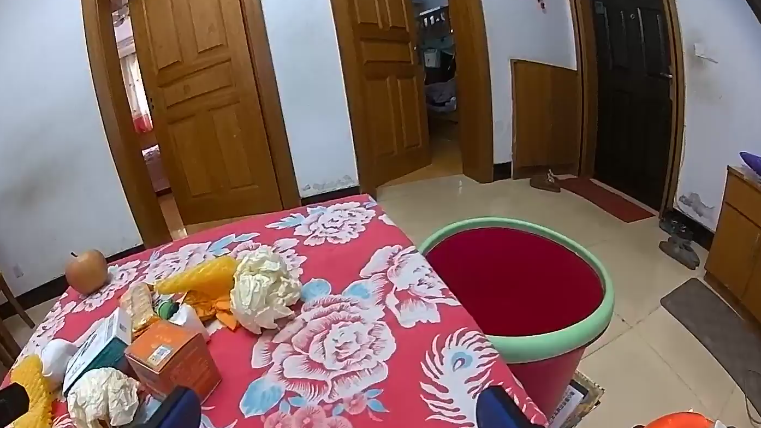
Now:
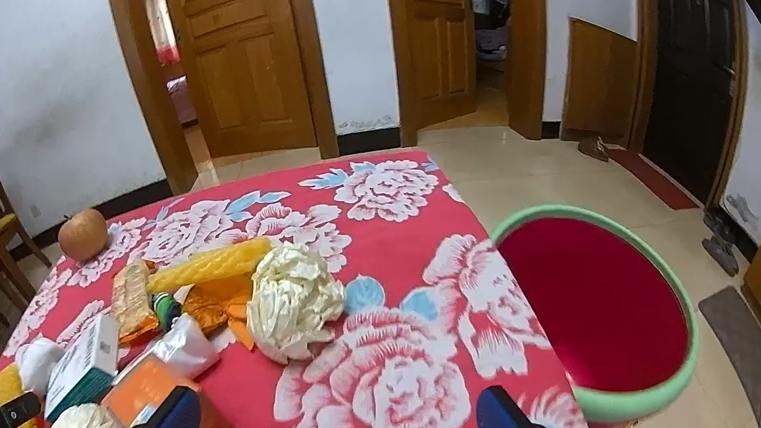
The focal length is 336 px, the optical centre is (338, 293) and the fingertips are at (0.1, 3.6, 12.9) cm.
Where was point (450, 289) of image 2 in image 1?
[380, 279]
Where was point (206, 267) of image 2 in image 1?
[199, 271]
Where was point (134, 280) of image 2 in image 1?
[139, 295]
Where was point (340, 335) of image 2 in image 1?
[298, 314]
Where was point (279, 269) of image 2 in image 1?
[253, 266]
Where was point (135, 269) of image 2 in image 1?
[139, 288]
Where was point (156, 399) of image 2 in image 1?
[167, 340]
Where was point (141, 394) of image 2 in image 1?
[156, 340]
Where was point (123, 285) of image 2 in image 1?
[130, 299]
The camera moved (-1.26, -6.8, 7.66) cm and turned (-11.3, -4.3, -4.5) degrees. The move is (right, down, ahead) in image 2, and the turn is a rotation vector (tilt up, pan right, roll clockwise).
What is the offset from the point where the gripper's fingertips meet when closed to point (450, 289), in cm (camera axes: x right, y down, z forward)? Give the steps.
Same point in image 1: (380, 279)
Lens distortion: small
Without the rotation = (380, 279) rotated by (11.3, 4.3, 4.5) degrees = (411, 215)
Shift in y = 215 - 289 = -74 px
Pixels from centre = 215 - 293 = -78 px
Depth = (focal length · move down - pixels from centre · move ahead) / shift = (336 · (-6.8) - (-78) · 7.66) / (-74) = (-2284.8 - (-597.48)) / (-74) = -1687.32 / (-74) = 22.8 cm
Right of the camera ≈ 7.9 cm
Down from the camera ≈ -0.2 cm
Offset = (right, down, depth) - fingertips = (7.9, -0.2, 22.8) - (0.1, 3.6, 12.9) = (7.8, -3.8, 9.9) cm
Between the fingers? no
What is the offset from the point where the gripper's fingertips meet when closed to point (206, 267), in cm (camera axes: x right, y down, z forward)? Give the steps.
Same point in image 1: (199, 271)
Lens distortion: small
Without the rotation = (199, 271) rotated by (11.3, 4.3, 4.5) degrees = (228, 194)
Shift in y = 194 - 267 = -73 px
Pixels from centre = 194 - 293 = -99 px
Depth = (focal length · move down - pixels from centre · move ahead) / shift = (336 · (-6.8) - (-99) · 7.66) / (-73) = (-2284.8 - (-758.34)) / (-73) = -1526.46 / (-73) = 20.9 cm
Right of the camera ≈ -8.7 cm
Down from the camera ≈ -1.7 cm
Offset = (right, down, depth) - fingertips = (-8.7, -1.7, 20.9) - (0.1, 3.6, 12.9) = (-8.8, -5.3, 8.0) cm
Between the fingers? no
